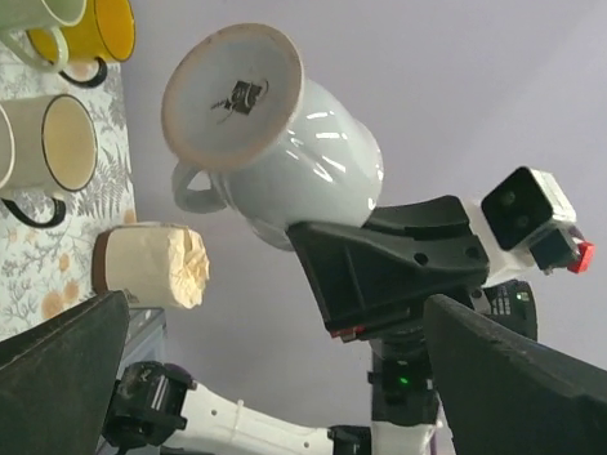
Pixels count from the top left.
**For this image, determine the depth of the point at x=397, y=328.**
From where the picture was taken, the point at x=397, y=328 is about 299 mm away.

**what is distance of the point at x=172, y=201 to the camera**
Along the camera's viewing axis, the point at x=172, y=201 is 799 mm out.

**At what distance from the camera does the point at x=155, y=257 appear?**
The depth at the point at x=155, y=257 is 630 mm.

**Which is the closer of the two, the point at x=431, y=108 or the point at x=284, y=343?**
Of the point at x=431, y=108 and the point at x=284, y=343, the camera is closer to the point at x=431, y=108.

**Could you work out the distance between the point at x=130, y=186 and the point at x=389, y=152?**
The point at x=130, y=186 and the point at x=389, y=152 are 391 mm apart.

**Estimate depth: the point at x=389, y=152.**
The camera sees the point at x=389, y=152 at a depth of 745 mm.

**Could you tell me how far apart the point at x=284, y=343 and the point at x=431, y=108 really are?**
From the point at x=284, y=343 to the point at x=431, y=108 it is 435 mm.

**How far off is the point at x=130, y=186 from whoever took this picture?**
The point at x=130, y=186 lies at roughly 759 mm from the camera.

